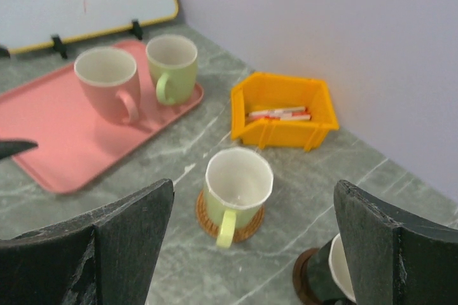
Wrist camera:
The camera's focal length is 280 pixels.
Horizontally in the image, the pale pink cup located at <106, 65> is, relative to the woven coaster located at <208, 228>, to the left.
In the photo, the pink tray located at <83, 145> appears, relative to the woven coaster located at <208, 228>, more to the left.
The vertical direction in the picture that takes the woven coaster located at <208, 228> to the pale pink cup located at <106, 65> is up.
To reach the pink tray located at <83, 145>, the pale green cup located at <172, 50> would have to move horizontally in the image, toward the left.
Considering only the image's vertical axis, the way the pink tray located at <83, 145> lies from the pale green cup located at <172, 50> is down.
